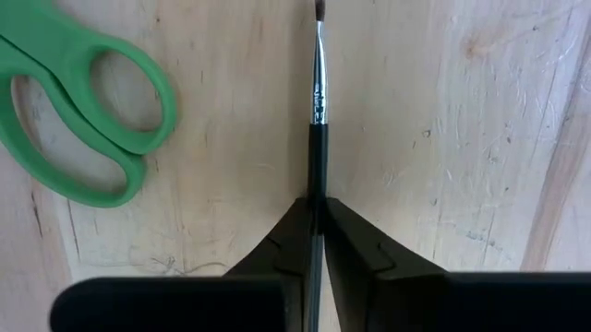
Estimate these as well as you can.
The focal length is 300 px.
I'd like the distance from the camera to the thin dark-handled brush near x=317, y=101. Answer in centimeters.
9.1
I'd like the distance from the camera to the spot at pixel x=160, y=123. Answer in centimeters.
9.3
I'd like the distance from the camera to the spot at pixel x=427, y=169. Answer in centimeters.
9.9
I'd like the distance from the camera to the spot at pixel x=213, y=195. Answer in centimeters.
10.1
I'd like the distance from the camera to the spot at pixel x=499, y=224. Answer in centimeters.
10.5
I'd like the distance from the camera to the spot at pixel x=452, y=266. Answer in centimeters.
11.0
